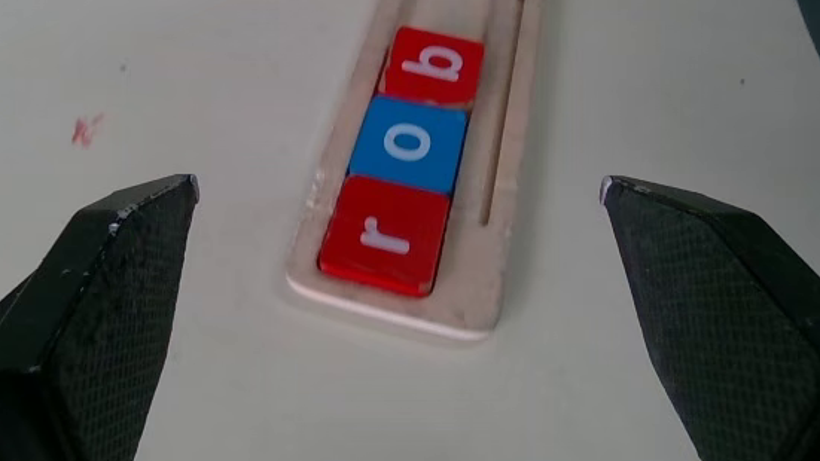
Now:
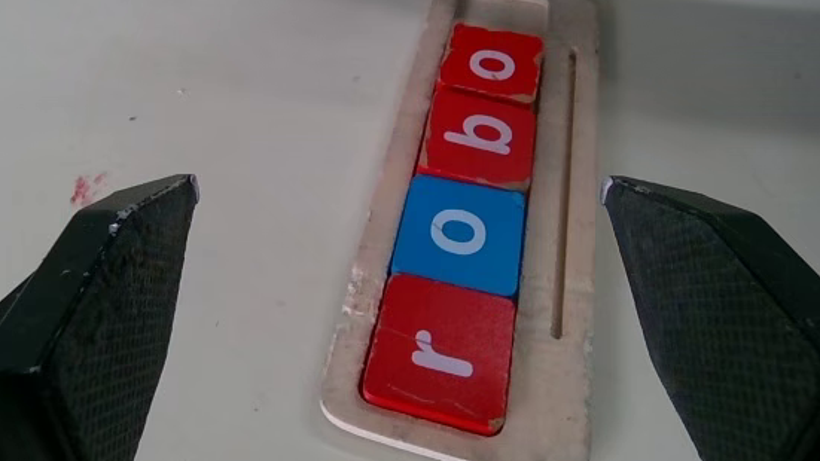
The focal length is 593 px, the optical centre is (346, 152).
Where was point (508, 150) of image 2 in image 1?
[456, 77]
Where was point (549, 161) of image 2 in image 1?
[491, 85]
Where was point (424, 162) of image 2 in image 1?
[383, 87]
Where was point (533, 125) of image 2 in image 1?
[480, 56]
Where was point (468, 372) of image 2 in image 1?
[405, 249]
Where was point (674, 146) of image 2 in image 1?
[604, 74]
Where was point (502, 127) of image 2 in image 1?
[453, 57]
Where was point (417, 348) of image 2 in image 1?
[365, 231]
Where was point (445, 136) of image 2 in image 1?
[403, 65]
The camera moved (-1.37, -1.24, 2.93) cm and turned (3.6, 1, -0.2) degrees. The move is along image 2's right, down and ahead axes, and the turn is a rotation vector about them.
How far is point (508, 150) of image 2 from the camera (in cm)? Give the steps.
In image 1: (456, 77)
Lens distortion: small
With the camera's turn undone = (456, 77) rotated by (-3.6, -1, 0.2) degrees = (445, 115)
Disparity in x = 445 - 508 = -63 px
Pixels from centre = 445 - 346 = 99 px
Depth = (focal length · move right - pixels from centre · move ahead) / disparity = (593 · (-1.37) - 99 · 2.93) / (-63) = (-812.41 - 290.07) / (-63) = -1102.48 / (-63) = 17.5 cm
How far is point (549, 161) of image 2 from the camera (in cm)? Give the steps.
In image 1: (491, 85)
Lens distortion: small
With the camera's turn undone = (491, 85) rotated by (-3.6, -1, 0.2) degrees = (480, 123)
Disparity in x = 480 - 549 = -69 px
Pixels from centre = 480 - 346 = 134 px
Depth = (focal length · move right - pixels from centre · move ahead) / disparity = (593 · (-1.37) - 134 · 2.93) / (-69) = (-812.41 - 392.62) / (-69) = -1205.03 / (-69) = 17.5 cm
